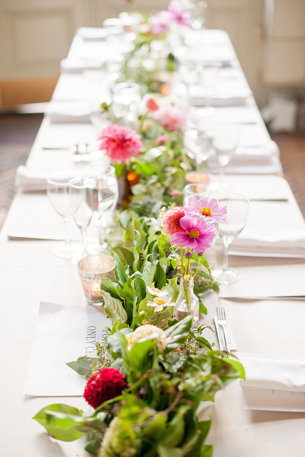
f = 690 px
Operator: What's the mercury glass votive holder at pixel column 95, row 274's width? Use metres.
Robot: 0.07 m
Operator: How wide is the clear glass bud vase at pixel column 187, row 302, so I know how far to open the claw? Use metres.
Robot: 0.04 m
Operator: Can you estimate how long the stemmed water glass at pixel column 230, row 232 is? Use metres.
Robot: 0.18 m
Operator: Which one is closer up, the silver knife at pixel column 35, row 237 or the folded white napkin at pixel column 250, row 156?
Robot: The silver knife
